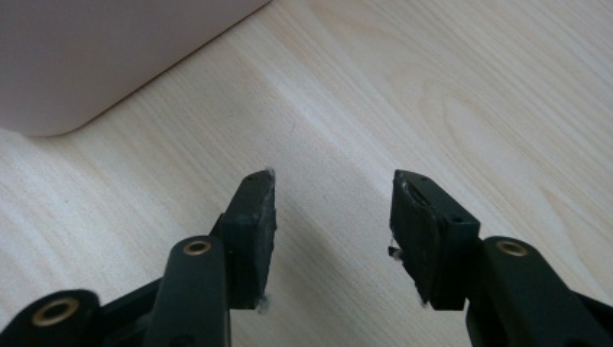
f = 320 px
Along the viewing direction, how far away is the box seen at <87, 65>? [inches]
Roughly 4.2 inches.

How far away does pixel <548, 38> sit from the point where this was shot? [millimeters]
Roughly 201 millimeters.

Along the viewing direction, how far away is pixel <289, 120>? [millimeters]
Roughly 148 millimeters.

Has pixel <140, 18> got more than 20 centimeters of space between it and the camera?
No.

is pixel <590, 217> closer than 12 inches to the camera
Yes.

